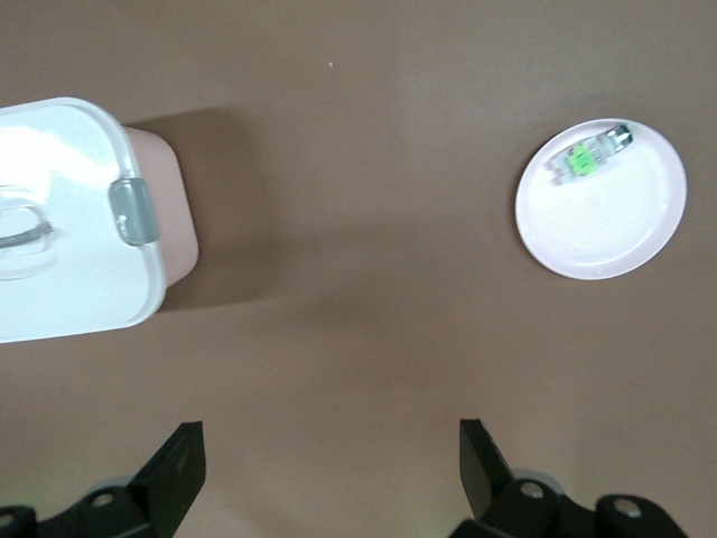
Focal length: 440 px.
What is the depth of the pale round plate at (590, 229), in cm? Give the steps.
Physical size ≈ 18.3 cm
Edges: (566, 130), (635, 267)
Apparent size = sqrt((635 - 566)^2 + (267 - 130)^2) = 153 px
Depth = focal length * physical size / apparent size = 440 * 18.3 / 153 = 52.6 cm
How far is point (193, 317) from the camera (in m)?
0.625
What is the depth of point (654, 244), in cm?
50.7
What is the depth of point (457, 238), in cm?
54.8
